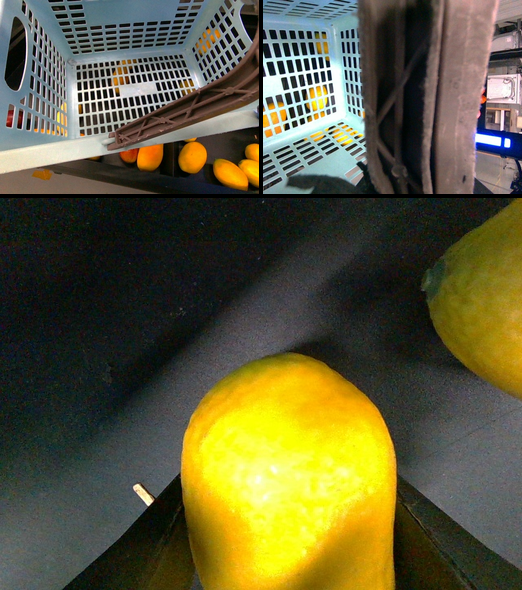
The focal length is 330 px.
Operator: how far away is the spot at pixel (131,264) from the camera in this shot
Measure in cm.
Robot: Approximately 11.2 centimeters
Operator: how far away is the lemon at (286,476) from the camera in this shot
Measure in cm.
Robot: Approximately 6.0 centimeters
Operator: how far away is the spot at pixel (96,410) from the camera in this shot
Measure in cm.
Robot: Approximately 12.1 centimeters
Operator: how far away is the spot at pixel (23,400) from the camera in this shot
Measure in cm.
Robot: Approximately 12.5 centimeters
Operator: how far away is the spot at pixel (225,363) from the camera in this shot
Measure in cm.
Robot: Approximately 11.2 centimeters
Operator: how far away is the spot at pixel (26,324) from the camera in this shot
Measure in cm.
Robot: Approximately 12.0 centimeters
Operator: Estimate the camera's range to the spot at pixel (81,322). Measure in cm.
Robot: Approximately 11.7 centimeters
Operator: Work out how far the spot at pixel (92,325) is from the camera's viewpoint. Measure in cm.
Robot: Approximately 11.7 centimeters
